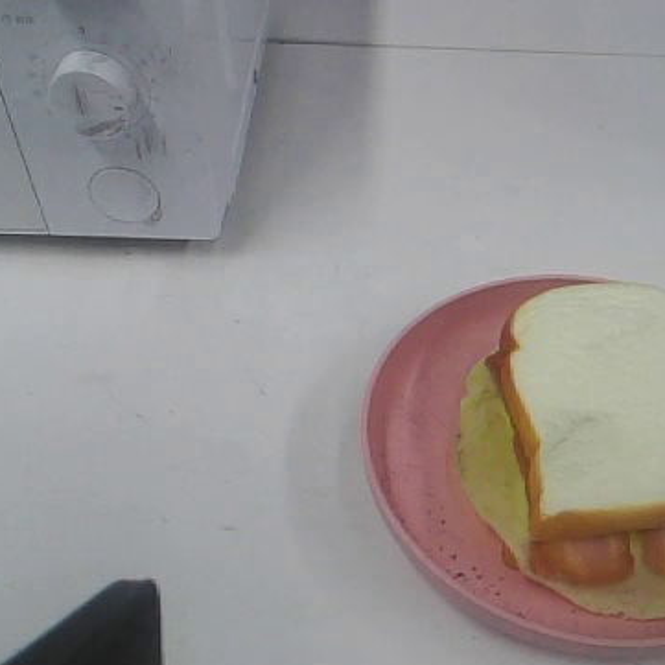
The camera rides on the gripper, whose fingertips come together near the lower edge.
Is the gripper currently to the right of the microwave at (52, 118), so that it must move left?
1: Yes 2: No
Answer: 1
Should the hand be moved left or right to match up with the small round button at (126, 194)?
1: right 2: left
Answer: 2
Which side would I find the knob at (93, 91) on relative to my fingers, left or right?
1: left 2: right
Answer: 1
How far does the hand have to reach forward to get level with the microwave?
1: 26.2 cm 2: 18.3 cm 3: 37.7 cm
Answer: 3
